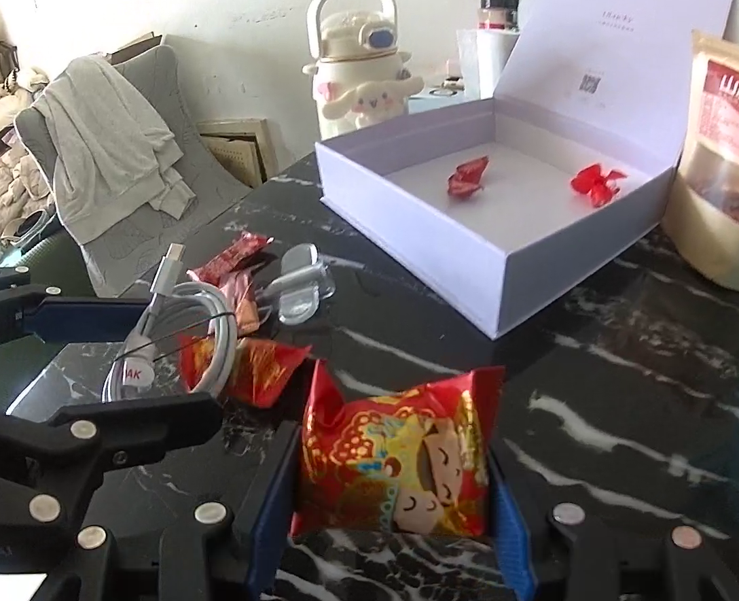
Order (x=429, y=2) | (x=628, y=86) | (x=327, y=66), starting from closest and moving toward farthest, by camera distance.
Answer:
(x=628, y=86)
(x=327, y=66)
(x=429, y=2)

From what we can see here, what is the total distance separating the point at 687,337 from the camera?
20.5cm

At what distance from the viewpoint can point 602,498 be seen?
0.149m

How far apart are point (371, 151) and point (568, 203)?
179 mm

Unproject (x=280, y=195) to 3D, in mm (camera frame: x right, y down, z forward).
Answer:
(-87, -102, 391)

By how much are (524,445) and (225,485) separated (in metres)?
0.143

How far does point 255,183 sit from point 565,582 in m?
1.075

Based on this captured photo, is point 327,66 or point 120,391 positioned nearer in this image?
point 120,391

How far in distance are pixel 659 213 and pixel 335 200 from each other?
0.901 ft

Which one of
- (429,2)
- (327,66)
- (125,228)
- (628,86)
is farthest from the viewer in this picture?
(125,228)

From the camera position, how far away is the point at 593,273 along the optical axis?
258 mm

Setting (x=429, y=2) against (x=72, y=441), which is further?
(x=429, y=2)

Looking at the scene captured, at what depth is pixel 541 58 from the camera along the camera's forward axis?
1.148 ft

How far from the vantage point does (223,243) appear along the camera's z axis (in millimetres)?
340

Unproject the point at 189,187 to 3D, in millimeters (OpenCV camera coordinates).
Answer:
(-415, -264, 879)

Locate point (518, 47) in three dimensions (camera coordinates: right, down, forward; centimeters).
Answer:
(15.7, -27.7, 37.2)

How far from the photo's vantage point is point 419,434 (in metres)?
0.095

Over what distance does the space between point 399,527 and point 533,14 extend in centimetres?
48.5

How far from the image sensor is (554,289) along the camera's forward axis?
236 mm

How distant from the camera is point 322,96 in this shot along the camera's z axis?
363 mm

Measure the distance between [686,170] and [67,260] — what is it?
42.28 inches

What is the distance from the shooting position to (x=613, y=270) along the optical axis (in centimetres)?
25.7
